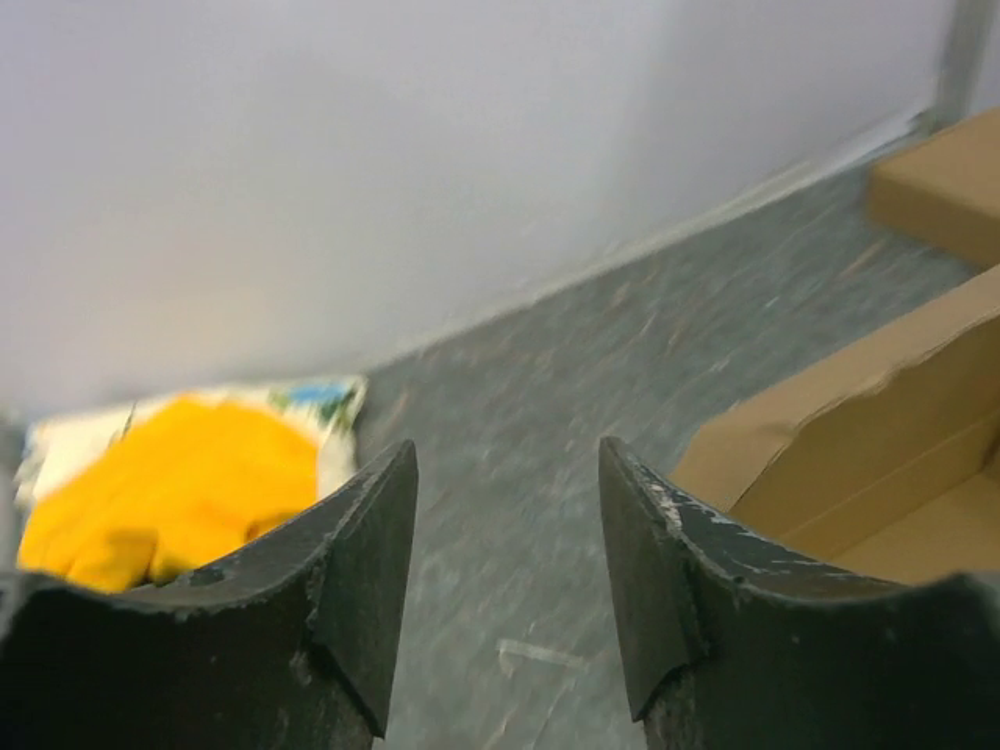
Along the tool axis, the cardboard @ (863, 461) sits beyond the tool tip by 0.09 meters.
Centering the tool tip on the cardboard @ (863, 461) calls for a sideways translation of 0.20 meters right.
